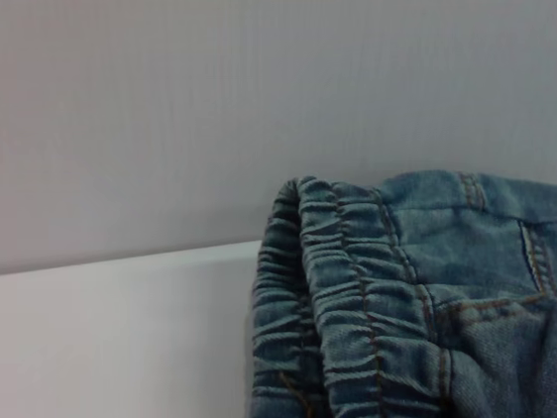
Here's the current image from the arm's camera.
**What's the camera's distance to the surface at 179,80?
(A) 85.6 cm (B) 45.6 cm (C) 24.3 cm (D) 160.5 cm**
(C)

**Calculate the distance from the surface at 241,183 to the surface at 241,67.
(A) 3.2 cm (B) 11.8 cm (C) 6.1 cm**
(C)

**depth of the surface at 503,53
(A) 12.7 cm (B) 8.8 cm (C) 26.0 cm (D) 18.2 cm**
(C)

